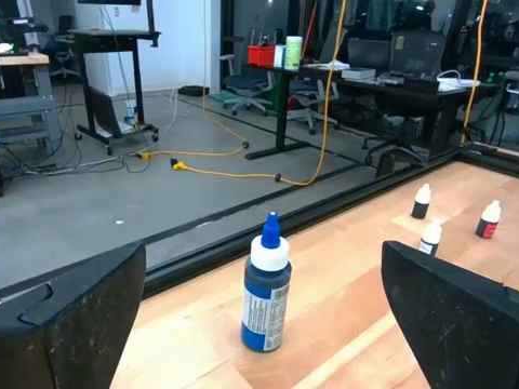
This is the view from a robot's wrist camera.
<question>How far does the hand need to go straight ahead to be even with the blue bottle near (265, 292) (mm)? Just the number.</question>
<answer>115</answer>
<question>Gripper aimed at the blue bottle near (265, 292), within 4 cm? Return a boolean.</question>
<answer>False</answer>
